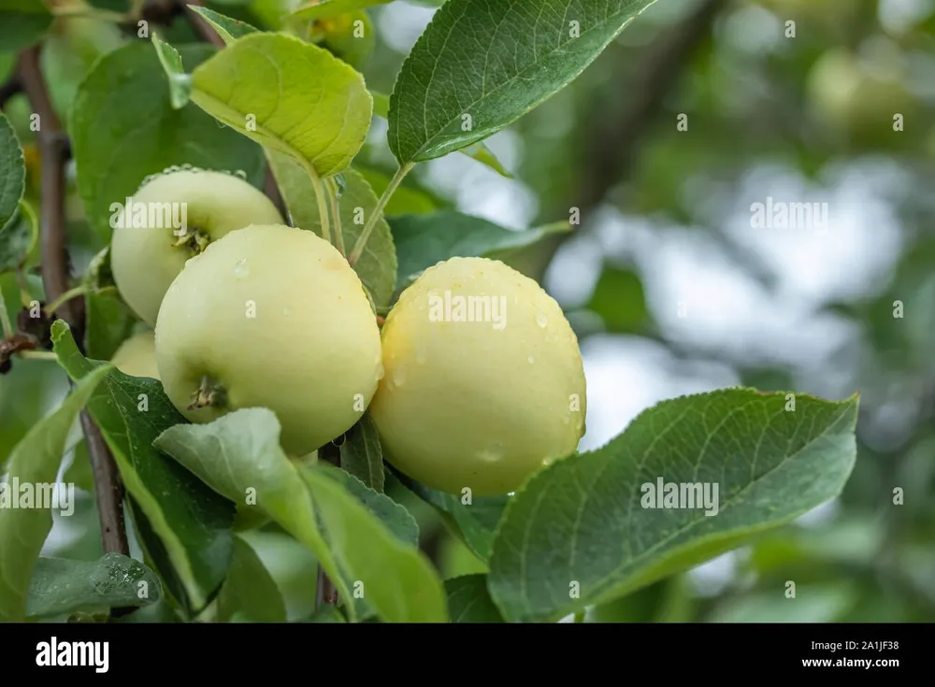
Guess the length of the green leaf near (659, 543). (in millimeters) Roughly is fine. Write numbers in words.
Answer:
ninety-four millimetres
Looking at the thin twig near (60, 286), how wide is it? (in millimeters) Roughly is fine. Write numbers in words.
Answer:
seven millimetres
The pale green apple near (478, 379) width? (in millimeters) Roughly is fine. Write numbers in words.
Answer:
fifty-eight millimetres
Give me the depth of the green leaf near (659, 543). (in millimeters) Roughly is fine. Write numbers in words.
Answer:
three hundred seventy-three millimetres
